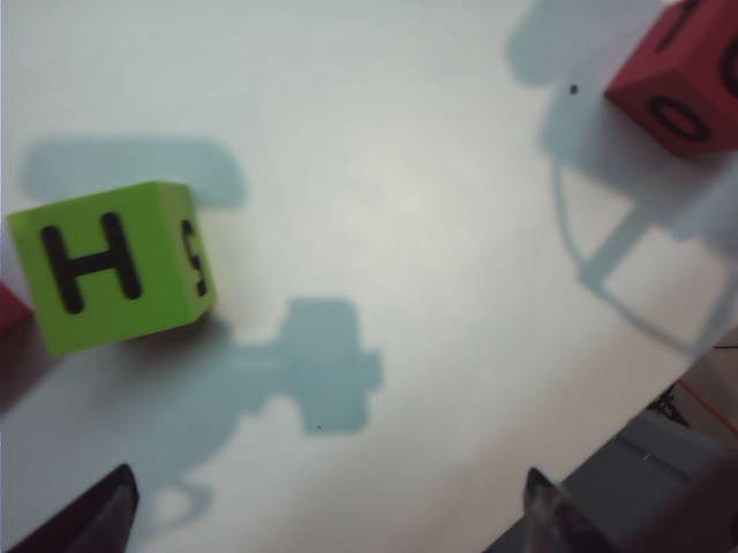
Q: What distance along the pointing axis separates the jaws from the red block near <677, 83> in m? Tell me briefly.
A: About 0.151 meters, forward only.
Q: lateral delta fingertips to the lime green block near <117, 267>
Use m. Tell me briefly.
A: Just about 0.082 meters to the left.
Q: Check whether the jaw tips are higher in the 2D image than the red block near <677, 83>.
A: No.
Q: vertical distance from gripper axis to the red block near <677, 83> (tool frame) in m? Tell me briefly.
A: 0.047 meters up relative to the gripper axis.
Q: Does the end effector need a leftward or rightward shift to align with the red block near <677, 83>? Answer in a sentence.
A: That's right.
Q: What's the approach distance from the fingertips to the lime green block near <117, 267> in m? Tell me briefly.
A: Roughly 0.095 meters.
